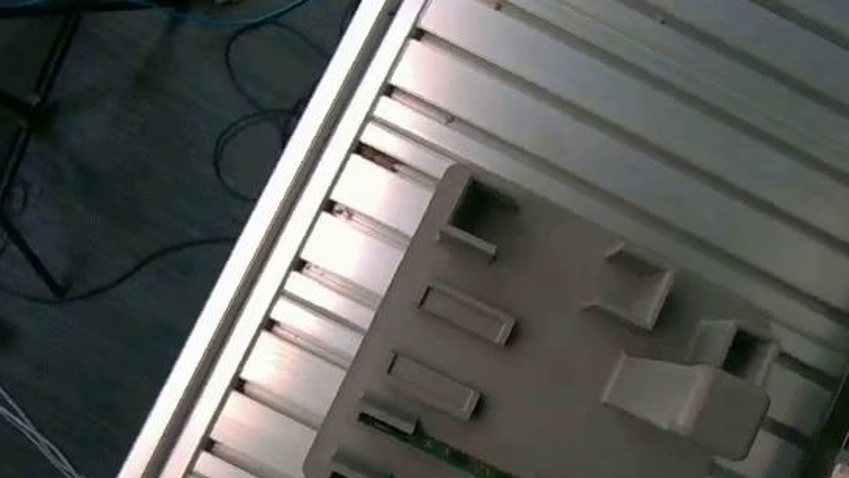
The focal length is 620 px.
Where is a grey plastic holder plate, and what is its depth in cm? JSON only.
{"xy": [514, 310], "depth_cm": 36.6}
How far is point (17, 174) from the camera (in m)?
1.19
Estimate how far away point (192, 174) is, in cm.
119.8
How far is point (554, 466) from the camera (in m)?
0.36
